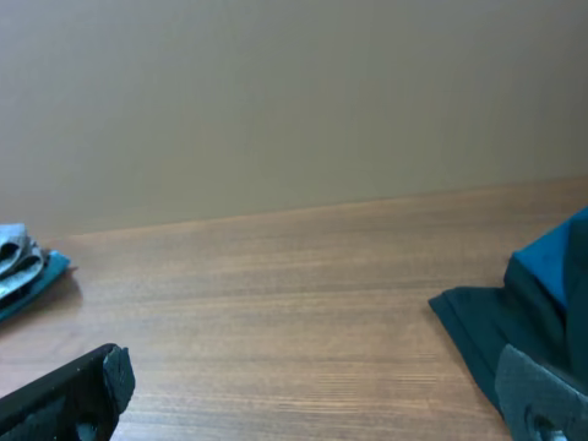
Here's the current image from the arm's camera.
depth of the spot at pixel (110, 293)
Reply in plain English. The spot at pixel (110, 293) lies at roughly 54.4 centimetres from the camera.
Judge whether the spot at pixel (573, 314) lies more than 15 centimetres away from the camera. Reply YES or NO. YES.
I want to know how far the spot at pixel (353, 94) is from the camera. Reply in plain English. In camera coordinates, the spot at pixel (353, 94) has a depth of 54.7 centimetres.
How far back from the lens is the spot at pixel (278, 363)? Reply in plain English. From the lens, the spot at pixel (278, 363) is about 35.5 centimetres away.
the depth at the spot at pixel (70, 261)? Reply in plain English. Relative to the camera, the spot at pixel (70, 261) sits at a depth of 64.7 centimetres.
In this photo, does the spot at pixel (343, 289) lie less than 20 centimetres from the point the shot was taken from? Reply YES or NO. NO.
